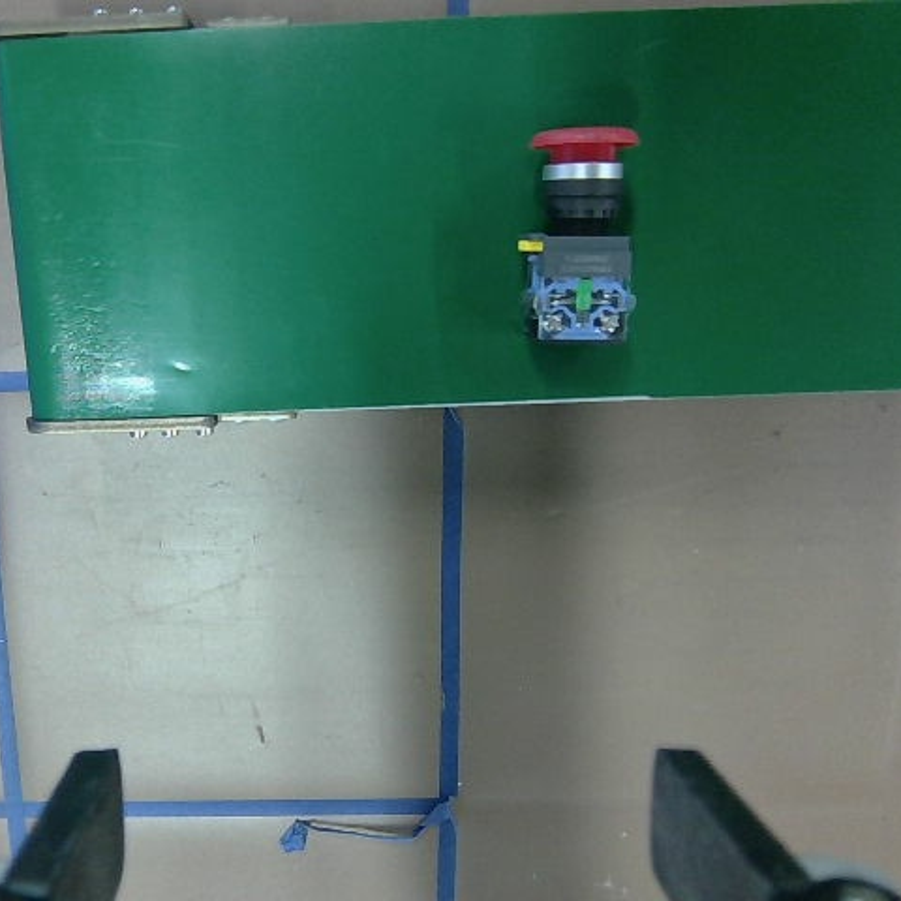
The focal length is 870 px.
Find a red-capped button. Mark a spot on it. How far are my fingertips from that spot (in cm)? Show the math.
Where the fingertips would meet: pixel (395, 765), depth ≈ 16.0 cm
Red-capped button: pixel (595, 141), depth ≈ 33.2 cm
Forward = object depth - fingertip depth = 33.2 - 16.0 = 17.2 cm
Right of the fingertips ≈ 9.0 cm
Down from the fingertips ≈ -17.6 cm
Straight-line distance = sqrt(forward^2 + right^2 + down^2) = sqrt(17.2^2 + 9.0^2 + (-17.6)^2) = 26.2 cm
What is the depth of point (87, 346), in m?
0.360
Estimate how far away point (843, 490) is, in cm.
43.9
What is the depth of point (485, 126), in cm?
34.3
